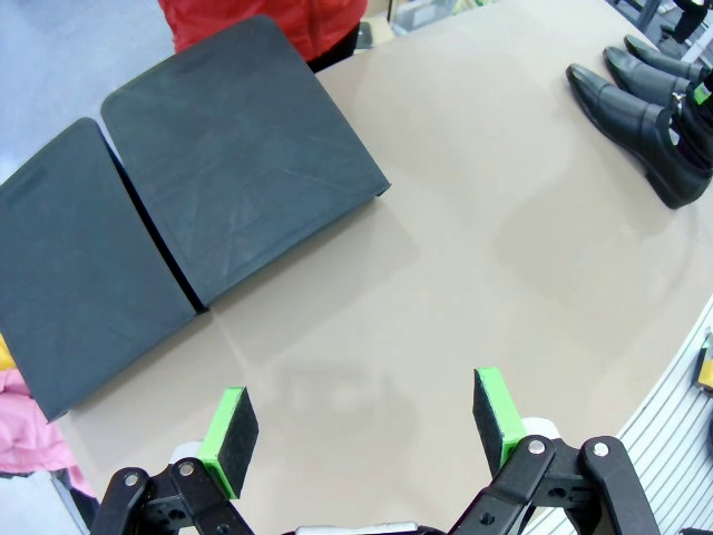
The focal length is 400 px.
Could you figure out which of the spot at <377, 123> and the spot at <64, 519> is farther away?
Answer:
spot at <64, 519>
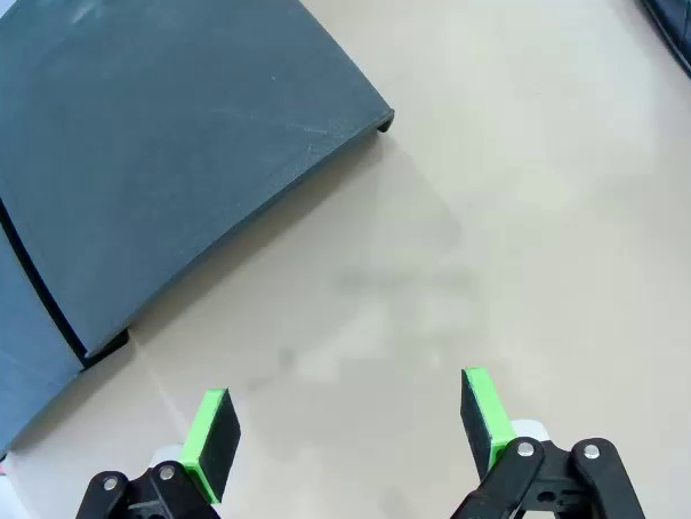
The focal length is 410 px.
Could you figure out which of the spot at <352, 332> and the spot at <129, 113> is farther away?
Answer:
spot at <352, 332>
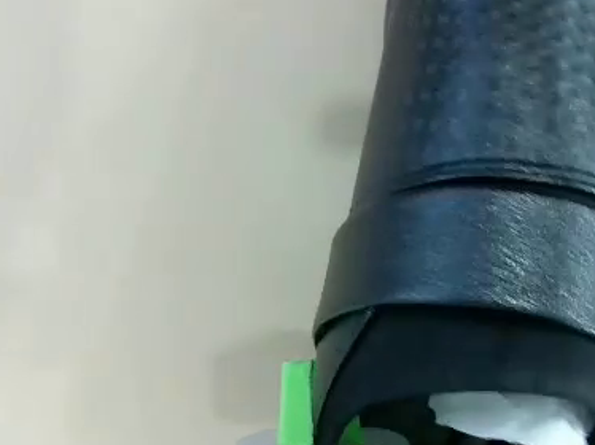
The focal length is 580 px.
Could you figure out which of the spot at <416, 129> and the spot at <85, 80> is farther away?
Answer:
spot at <85, 80>
